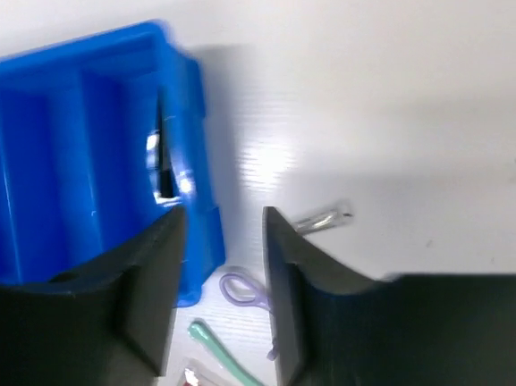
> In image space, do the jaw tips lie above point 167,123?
No.
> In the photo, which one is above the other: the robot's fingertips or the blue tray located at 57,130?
The blue tray located at 57,130.
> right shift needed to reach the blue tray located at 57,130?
No.
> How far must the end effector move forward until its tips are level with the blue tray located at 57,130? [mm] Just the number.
173
